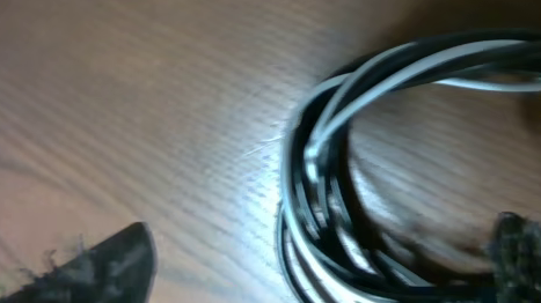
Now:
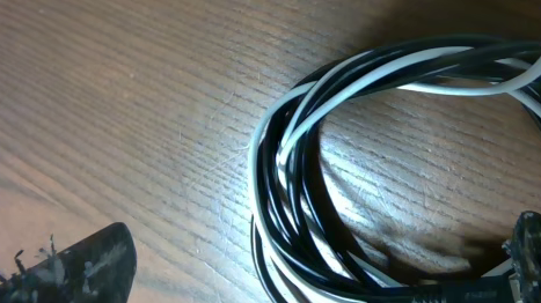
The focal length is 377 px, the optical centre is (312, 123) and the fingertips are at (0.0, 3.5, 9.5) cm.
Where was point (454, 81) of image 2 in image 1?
[497, 76]
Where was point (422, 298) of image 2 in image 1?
[455, 299]
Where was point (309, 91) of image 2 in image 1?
[344, 84]
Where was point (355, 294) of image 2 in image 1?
[383, 292]
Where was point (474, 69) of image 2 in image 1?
[522, 64]
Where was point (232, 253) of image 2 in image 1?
[254, 247]
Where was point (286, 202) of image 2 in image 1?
[315, 198]
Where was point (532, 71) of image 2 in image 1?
out of view
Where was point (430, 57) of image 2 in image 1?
[476, 50]
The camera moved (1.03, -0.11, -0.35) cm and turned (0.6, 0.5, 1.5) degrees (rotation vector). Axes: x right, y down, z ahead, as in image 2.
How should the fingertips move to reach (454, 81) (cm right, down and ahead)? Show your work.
Same point in image 1: (497, 76)
Lens distortion: small
Corrected for the turn = (497, 76) rotated by (-0.6, -0.5, -1.5) degrees = (491, 75)
Shift in x = 491 − 454 = 37 px
Pixels from centre = 491 − 312 = 179 px
Depth = (focal length × move right − pixels from centre × move ahead) ÷ shift = (377 × 1.03 − 179 × (-0.35)) ÷ 37 = (388.31 − (-62.65)) ÷ 37 = 450.96 ÷ 37 = 12.2 cm
Right of the camera = (x − centre x) × depth ÷ focal length = (454 − 312) × 12.2 ÷ 377 = 4.6 cm
Down from the camera = (y − centre y) × depth ÷ focal length = (81 − 123) × 12.2 ÷ 377 = -1.4 cm
From the fingertips = (right, down, depth) − fingertips = (4.6, -1.4, 12.2) − (0.0, 3.5, 9.5) = (4.6, -4.9, 2.7) cm
Between the fingers? no
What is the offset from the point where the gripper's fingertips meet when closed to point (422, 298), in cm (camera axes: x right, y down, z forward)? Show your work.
Same point in image 1: (455, 299)
Lens distortion: small
Corrected for the turn = (455, 299) rotated by (-0.6, -0.5, -1.5) degrees = (457, 299)
Shift in x = 457 − 422 = 35 px
Pixels from centre = 457 − 312 = 145 px
Depth = (focal length × move right − pixels from centre × move ahead) ÷ shift = (377 × 1.03 − 145 × (-0.35)) ÷ 35 = (388.31 − (-50.75)) ÷ 35 = 439.06 ÷ 35 = 12.5 cm
Right of the camera = (x − centre x) × depth ÷ focal length = (422 − 312) × 12.5 ÷ 377 = 3.6 cm
Down from the camera = (y − centre y) × depth ÷ focal length = (298 − 123) × 12.5 ÷ 377 = 5.8 cm
From the fingertips = (right, down, depth) − fingertips = (3.6, 5.8, 12.5) − (0.0, 3.5, 9.5) = (3.6, 2.3, 3.0) cm
Between the fingers? no
